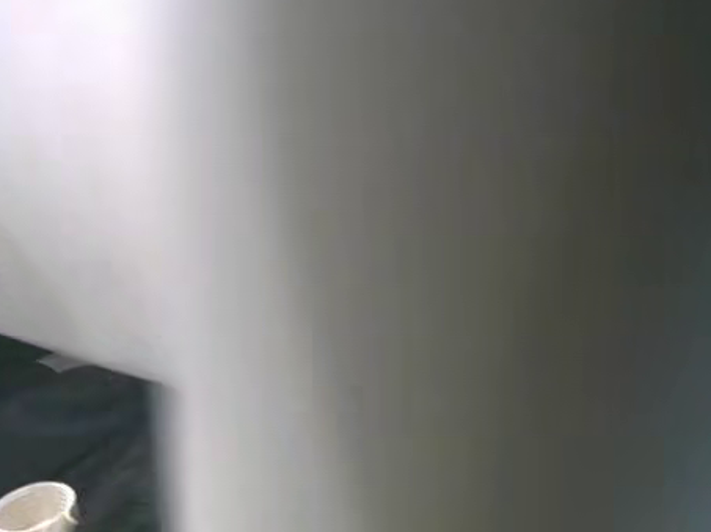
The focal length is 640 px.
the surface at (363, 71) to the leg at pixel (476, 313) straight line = 0.024m
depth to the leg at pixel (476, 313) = 0.059m
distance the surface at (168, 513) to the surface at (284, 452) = 0.015m
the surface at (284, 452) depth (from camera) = 0.067m
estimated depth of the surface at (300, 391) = 0.065m
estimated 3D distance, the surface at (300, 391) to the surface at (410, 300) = 0.015m
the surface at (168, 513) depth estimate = 0.070m
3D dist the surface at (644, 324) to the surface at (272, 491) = 0.042m
